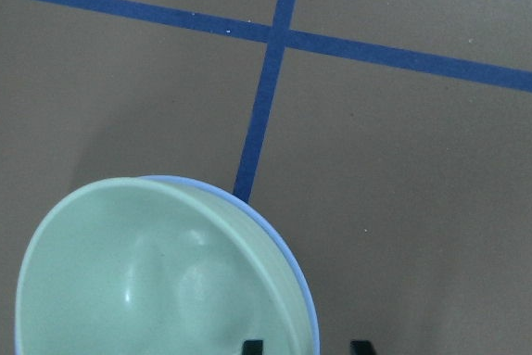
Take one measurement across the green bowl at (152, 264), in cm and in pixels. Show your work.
Actual size ≈ 12.5 cm
Edge pixels: (21, 265), (297, 265)
Size in pixels = 297 - 21 = 276 px
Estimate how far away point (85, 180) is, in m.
0.251
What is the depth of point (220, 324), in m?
0.222
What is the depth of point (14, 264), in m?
0.255
